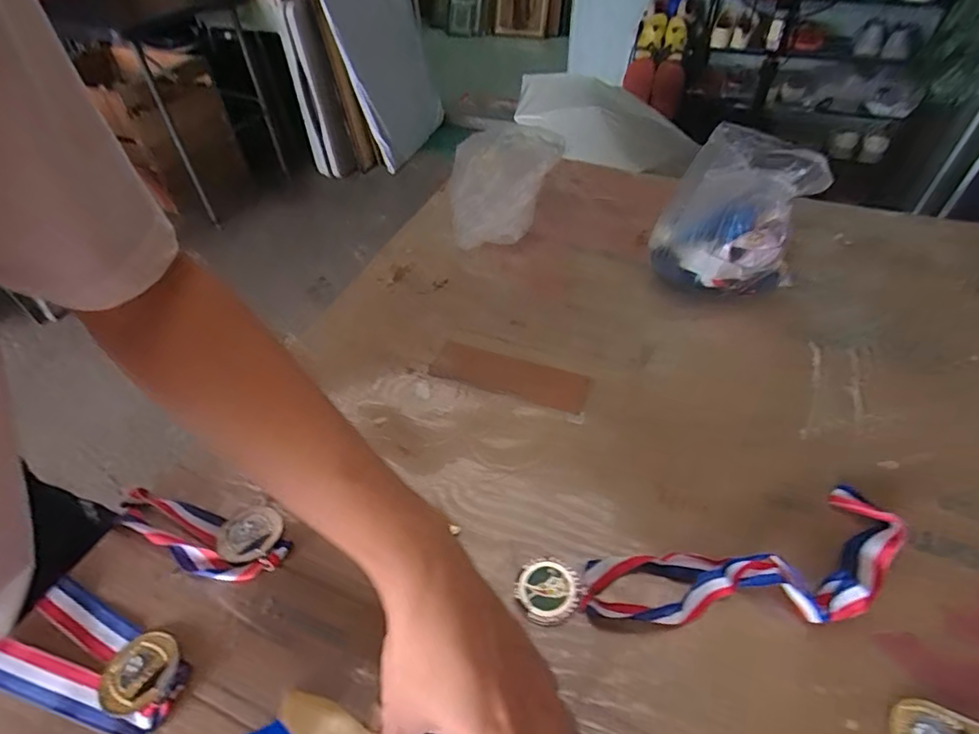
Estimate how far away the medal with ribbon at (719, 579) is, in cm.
37.2
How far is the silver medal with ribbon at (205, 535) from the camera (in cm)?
41.4
